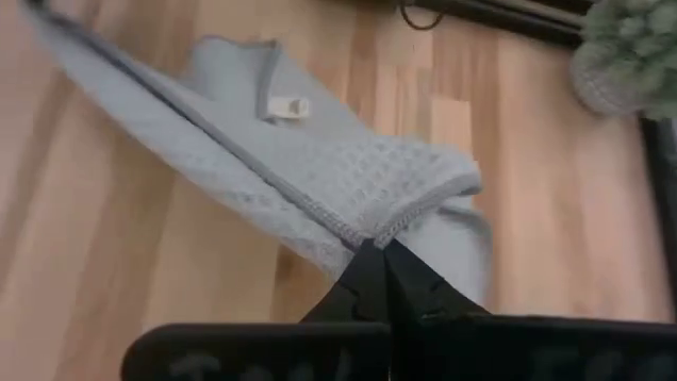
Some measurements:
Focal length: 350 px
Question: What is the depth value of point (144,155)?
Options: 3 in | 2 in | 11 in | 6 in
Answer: 11 in

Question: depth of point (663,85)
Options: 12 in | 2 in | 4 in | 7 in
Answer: 12 in

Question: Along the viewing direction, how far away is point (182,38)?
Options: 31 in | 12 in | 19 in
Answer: 12 in

